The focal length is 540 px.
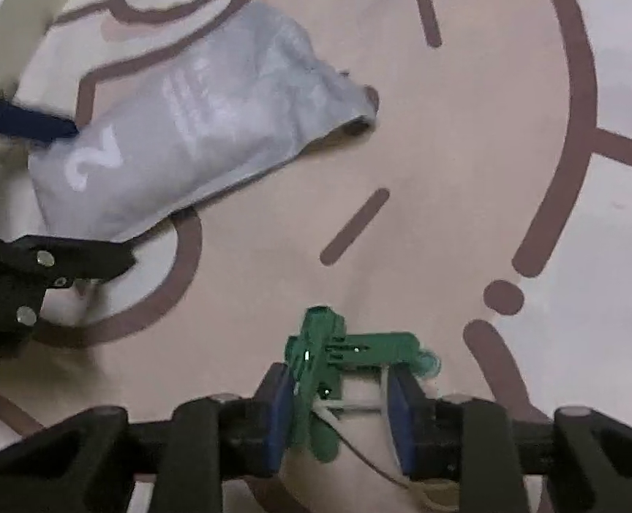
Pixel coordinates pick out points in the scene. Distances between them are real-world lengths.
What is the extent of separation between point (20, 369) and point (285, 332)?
130 millimetres

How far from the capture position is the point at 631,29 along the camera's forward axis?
196 mm

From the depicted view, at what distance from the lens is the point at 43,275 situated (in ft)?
0.55

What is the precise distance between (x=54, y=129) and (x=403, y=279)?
0.548ft

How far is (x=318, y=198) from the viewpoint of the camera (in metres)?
0.21

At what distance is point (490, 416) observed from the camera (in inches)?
3.56

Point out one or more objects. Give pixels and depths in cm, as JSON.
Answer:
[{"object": "green clothespins", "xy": [347, 356], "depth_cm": 17.7}]

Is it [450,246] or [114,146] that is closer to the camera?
[450,246]

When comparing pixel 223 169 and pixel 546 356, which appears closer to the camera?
pixel 546 356

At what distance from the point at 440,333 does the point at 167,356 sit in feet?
0.35

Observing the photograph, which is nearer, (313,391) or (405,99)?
(313,391)

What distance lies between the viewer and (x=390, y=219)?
0.20 m

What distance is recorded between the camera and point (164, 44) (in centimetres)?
25.9

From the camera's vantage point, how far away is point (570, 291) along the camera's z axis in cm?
17.7

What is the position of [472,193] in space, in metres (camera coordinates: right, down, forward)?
(0.058, -0.023, 0.197)

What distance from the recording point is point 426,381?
18.3 cm

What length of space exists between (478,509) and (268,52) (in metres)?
0.20

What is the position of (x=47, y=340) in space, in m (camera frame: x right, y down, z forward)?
(-0.122, 0.038, 0.225)
